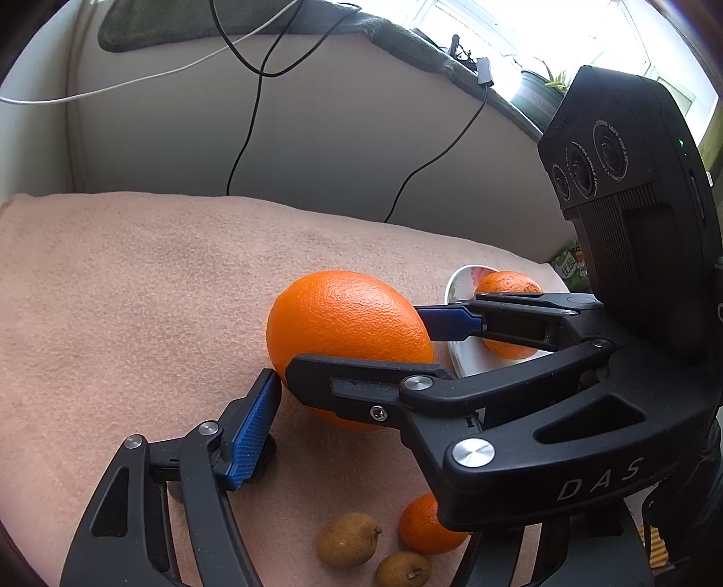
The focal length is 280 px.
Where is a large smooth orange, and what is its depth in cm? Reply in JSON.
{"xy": [350, 314], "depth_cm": 9.8}
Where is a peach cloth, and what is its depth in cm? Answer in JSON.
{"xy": [136, 302], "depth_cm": 12.1}
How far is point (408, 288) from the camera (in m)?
0.220
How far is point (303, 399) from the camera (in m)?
0.090
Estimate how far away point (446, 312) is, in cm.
13.5
